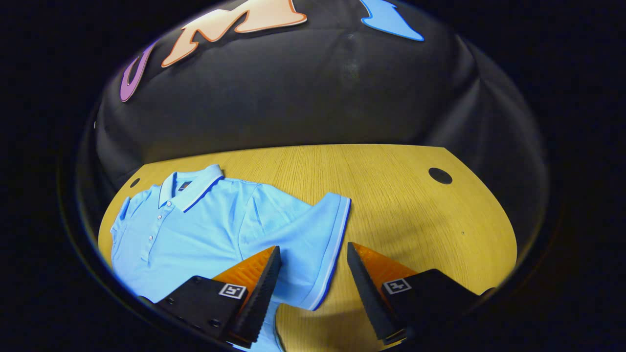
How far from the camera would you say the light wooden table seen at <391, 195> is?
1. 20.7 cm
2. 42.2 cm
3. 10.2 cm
1
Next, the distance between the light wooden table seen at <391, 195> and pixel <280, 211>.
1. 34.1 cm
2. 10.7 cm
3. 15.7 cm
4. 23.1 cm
3
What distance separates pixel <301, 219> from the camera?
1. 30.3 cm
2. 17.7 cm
2
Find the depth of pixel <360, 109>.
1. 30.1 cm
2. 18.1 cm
1
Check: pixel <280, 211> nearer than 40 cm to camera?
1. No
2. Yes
2
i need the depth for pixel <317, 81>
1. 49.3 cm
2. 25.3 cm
2
